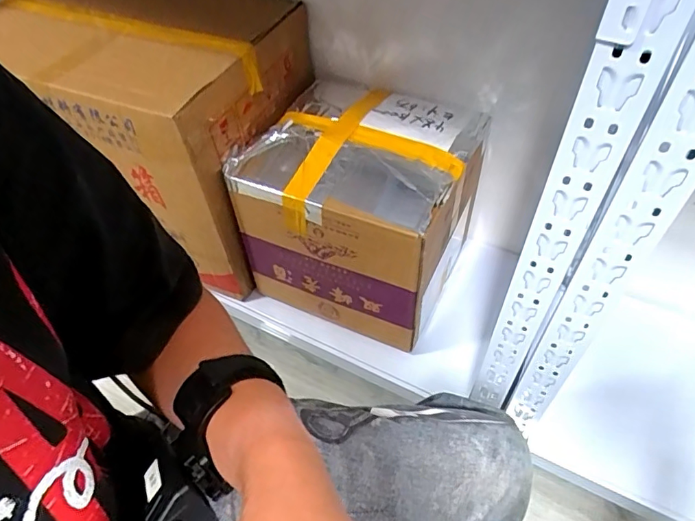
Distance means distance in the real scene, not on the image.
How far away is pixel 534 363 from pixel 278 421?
0.505 m

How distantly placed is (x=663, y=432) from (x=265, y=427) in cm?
92.2

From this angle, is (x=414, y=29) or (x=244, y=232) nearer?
(x=414, y=29)

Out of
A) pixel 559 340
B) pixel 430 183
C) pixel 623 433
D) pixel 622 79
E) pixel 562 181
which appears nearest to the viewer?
pixel 622 79

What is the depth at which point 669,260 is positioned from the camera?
99.8 centimetres

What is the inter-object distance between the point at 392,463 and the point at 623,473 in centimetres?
68.8

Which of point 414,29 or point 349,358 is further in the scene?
point 349,358

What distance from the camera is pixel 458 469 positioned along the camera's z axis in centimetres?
47.8

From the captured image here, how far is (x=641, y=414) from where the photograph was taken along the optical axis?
0.898 meters

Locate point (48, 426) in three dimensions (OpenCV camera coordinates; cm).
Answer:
(-13.8, 7.6, 22.7)

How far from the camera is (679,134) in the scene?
0.374 metres

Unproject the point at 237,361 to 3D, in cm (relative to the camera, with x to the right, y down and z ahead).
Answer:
(-6.6, 6.1, 29.7)

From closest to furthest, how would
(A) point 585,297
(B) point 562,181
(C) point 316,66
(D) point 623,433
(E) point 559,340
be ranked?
(B) point 562,181 → (A) point 585,297 → (E) point 559,340 → (D) point 623,433 → (C) point 316,66

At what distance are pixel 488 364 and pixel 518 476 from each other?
24.4 cm

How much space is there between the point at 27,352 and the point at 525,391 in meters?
0.653

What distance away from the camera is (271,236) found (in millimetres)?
871

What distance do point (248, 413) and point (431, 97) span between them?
0.836 meters

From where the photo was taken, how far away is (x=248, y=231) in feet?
2.947

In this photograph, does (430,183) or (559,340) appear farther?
(430,183)

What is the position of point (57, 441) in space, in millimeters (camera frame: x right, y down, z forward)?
(-135, 85, 230)

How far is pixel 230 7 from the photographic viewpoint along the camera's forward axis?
1023 millimetres

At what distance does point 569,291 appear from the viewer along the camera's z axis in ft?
1.761

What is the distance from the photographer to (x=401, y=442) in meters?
0.466
